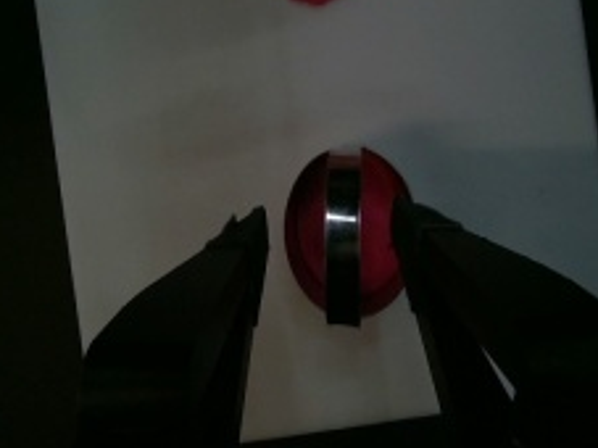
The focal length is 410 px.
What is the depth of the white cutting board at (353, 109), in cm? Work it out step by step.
Actual span ≈ 26.5 cm
Opposite edges: (59, 150), (586, 78)
Span in pixels = √((586 - 59)² + (150 - 78)²) = 532 px
Depth = focal length · actual span / span in pixels = 410 · 26.5 / 532 = 20.4 cm
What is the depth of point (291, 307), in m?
0.206
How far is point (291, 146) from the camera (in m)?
0.205
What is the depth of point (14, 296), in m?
0.224
